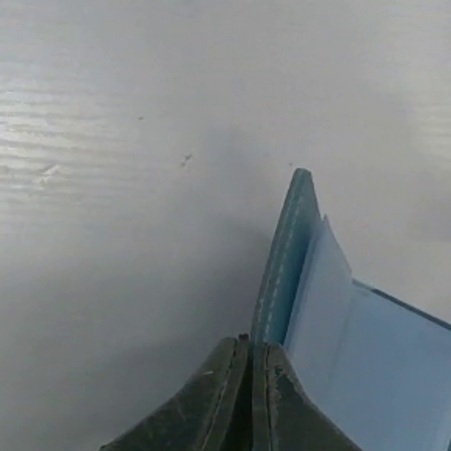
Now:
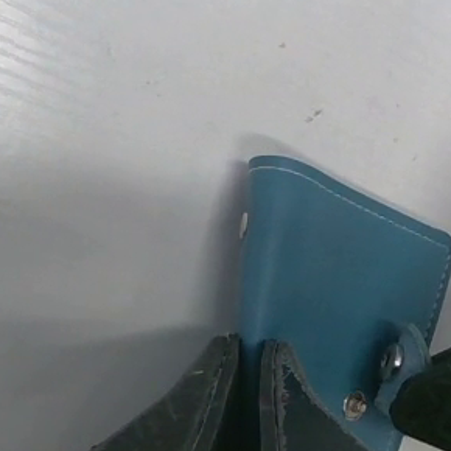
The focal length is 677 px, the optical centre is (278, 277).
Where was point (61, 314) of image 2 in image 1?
[29, 362]
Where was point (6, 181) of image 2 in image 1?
out of view
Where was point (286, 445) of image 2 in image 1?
on the gripper
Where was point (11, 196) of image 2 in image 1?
out of view
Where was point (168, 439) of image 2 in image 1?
on the gripper
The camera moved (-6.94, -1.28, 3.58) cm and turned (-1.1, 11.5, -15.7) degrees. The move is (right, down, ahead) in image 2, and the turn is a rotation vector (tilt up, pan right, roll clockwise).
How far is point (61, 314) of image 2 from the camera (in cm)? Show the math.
In image 1: (29, 362)
Lens distortion: small
With the camera's turn undone = (29, 362) rotated by (1.1, -11.5, 15.7) degrees = (-152, 260)
Parallax in x = -152 - 61 = -213 px
Pixels from centre = -152 - 278 = -430 px
Depth = (focal length * move right - pixels from centre * move ahead) / parallax = (677 * (-6.94) - (-430) * 3.58) / (-213) = (-4698.38 - (-1539.4)) / (-213) = -3158.98 / (-213) = 14.8 cm
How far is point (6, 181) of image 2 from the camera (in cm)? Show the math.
In image 1: out of view, so can't triangulate
Depth ~ 13.7 cm
